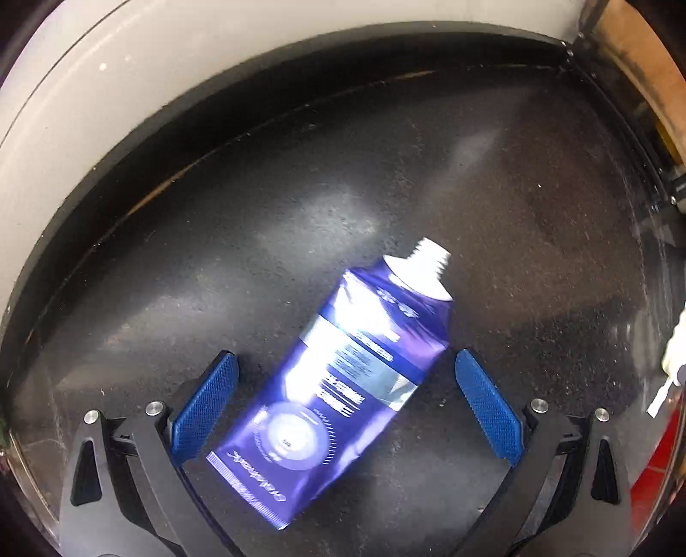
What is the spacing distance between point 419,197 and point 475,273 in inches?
2.33

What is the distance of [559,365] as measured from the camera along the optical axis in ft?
0.44

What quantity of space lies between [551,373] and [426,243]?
132 mm

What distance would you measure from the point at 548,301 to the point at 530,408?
0.12m

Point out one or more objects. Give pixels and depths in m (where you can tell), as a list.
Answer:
- white tiled wall (107,94)
- black speckled counter (493,214): 0.156 m
- squashed purple tube (343,377)

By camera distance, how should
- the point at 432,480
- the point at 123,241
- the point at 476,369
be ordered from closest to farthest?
1. the point at 476,369
2. the point at 432,480
3. the point at 123,241

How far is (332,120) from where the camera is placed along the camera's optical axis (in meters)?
0.16

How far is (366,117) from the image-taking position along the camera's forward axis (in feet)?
0.54

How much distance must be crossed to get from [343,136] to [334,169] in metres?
0.03

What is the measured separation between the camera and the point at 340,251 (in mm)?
151

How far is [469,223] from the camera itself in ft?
0.51

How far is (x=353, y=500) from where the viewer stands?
0.405ft

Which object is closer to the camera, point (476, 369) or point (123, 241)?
point (476, 369)

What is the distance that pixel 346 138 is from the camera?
0.533 feet

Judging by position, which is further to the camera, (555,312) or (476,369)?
(555,312)

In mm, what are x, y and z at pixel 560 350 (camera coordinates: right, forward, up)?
(156, 137, -52)

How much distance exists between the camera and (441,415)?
0.435 feet

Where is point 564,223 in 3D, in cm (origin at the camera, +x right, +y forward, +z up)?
(18.0, 15.7, 4.5)
